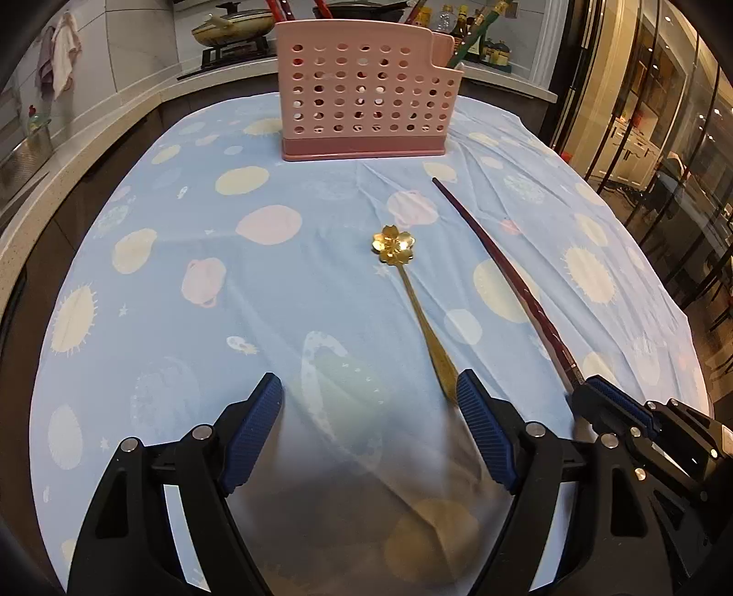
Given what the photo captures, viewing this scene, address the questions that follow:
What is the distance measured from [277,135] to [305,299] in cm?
25.0

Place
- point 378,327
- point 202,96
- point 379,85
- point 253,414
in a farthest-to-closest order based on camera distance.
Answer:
point 202,96, point 379,85, point 378,327, point 253,414

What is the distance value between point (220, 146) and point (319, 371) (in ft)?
1.00

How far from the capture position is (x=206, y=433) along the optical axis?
2.78 inches

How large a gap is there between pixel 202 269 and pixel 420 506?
18.9 cm

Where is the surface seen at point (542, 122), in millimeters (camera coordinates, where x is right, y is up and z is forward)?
(698, 698, 802)

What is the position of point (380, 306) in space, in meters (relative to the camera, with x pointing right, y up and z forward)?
(0.008, -0.005, 0.161)

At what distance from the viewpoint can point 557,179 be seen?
11.86 inches

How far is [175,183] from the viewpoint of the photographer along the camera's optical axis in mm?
230

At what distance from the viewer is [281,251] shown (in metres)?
0.18

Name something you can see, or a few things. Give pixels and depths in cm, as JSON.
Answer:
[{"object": "pink perforated utensil holder", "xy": [361, 96], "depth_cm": 21.4}, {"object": "gold flower-bowl spoon", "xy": [402, 274], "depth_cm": 17.6}, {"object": "chopstick", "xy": [504, 270], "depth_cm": 18.6}]

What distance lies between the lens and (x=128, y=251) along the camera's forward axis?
0.568 feet

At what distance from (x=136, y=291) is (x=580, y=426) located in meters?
0.31

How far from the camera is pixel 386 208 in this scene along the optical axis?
0.703 feet

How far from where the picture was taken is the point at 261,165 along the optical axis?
24.8 centimetres

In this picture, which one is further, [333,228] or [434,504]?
[333,228]

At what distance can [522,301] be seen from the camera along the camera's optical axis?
172mm

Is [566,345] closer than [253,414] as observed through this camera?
No
